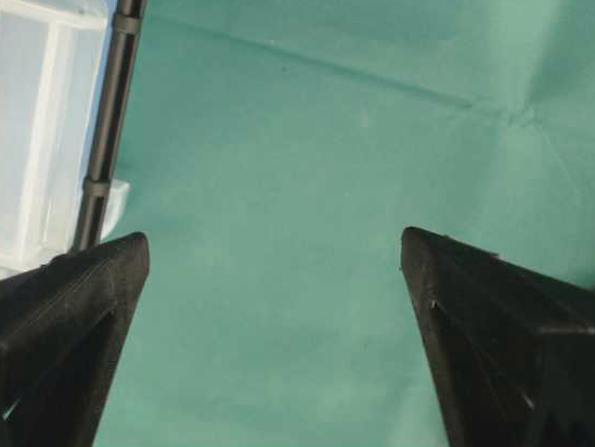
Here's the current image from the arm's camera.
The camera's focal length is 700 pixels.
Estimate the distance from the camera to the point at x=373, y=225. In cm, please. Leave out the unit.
35.0
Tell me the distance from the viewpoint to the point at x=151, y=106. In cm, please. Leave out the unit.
33.4
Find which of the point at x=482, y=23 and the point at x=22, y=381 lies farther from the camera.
point at x=482, y=23
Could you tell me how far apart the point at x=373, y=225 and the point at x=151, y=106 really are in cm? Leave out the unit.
12.2
